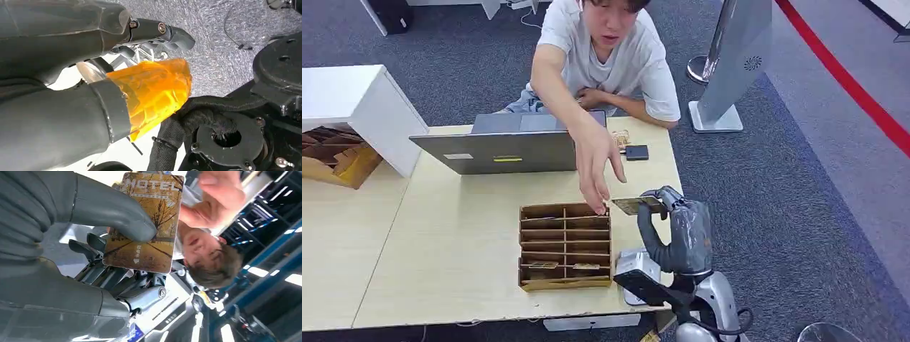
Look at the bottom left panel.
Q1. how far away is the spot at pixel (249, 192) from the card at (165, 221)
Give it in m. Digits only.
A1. 2.664

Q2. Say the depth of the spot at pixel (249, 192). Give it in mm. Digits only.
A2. 2213

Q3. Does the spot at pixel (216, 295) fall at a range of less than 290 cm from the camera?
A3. Yep.

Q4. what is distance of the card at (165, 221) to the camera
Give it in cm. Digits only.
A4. 11.8

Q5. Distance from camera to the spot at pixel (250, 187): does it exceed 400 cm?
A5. Nope.

